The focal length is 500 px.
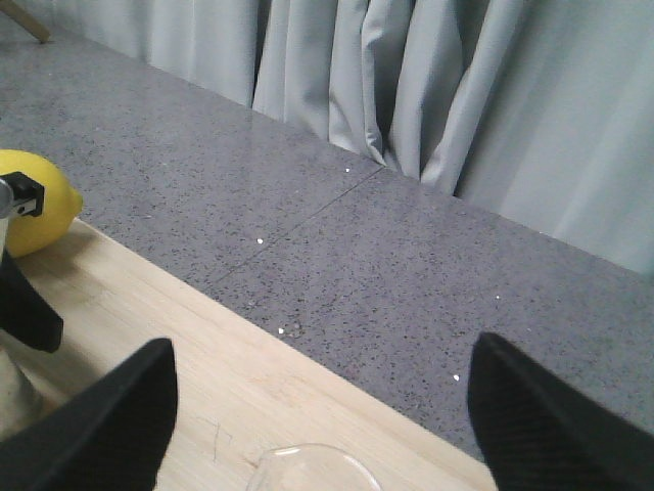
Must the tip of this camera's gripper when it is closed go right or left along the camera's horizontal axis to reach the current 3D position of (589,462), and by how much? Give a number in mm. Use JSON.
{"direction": "right", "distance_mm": 35}

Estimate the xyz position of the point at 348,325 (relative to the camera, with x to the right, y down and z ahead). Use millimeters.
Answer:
(13, 64, 352)

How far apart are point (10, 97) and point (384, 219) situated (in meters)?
0.42

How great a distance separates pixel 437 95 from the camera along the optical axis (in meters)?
0.52

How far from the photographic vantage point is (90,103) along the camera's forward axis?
1.880 ft

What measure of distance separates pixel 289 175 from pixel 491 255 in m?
0.22

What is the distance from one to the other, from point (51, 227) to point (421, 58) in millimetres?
366

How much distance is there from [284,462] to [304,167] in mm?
356

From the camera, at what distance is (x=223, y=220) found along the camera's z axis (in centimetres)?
43.1

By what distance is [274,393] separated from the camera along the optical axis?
27.0 centimetres

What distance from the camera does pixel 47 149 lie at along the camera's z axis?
1.546ft

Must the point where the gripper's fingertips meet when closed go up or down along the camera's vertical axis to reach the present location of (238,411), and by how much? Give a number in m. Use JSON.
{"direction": "down", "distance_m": 0.059}

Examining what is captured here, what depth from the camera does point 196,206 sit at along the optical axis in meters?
0.44

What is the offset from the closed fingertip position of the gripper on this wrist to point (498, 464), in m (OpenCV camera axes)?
(0.033, 0.015, -0.015)

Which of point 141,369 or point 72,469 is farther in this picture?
point 141,369

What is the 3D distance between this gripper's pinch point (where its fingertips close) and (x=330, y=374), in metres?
0.18

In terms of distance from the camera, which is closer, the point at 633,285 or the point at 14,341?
the point at 14,341

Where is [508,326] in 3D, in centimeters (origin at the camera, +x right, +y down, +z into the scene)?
(13.6, 7.1, 38.5)

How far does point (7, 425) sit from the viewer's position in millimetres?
226

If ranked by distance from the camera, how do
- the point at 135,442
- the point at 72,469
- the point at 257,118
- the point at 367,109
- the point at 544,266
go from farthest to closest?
the point at 257,118
the point at 367,109
the point at 544,266
the point at 135,442
the point at 72,469

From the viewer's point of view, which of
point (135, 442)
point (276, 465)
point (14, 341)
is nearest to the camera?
point (135, 442)

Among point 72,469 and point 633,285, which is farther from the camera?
point 633,285

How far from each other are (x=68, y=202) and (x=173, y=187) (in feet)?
0.48

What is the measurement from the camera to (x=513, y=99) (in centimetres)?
52.2

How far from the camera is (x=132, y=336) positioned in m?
0.28

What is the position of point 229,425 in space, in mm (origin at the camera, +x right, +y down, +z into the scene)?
(-50, 94, 250)

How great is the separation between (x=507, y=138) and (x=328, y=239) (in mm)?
242
